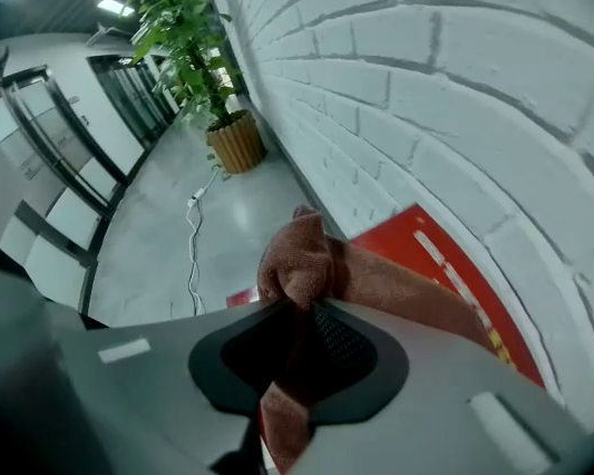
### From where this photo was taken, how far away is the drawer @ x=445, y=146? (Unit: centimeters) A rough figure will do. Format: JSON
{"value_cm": null}

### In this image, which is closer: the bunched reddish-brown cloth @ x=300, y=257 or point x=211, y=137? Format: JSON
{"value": "bunched reddish-brown cloth @ x=300, y=257"}

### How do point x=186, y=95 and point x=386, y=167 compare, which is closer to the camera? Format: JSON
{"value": "point x=386, y=167"}

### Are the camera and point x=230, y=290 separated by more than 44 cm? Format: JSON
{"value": true}

